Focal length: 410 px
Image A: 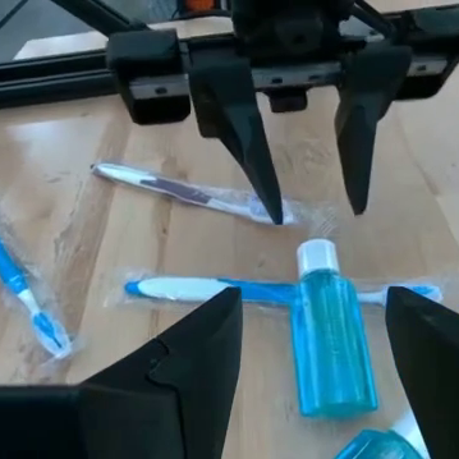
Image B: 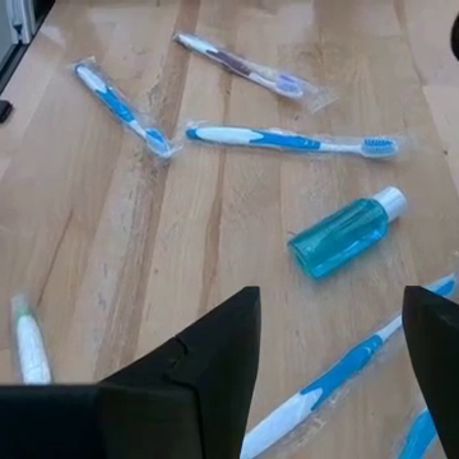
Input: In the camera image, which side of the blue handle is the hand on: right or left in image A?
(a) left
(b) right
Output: (b)
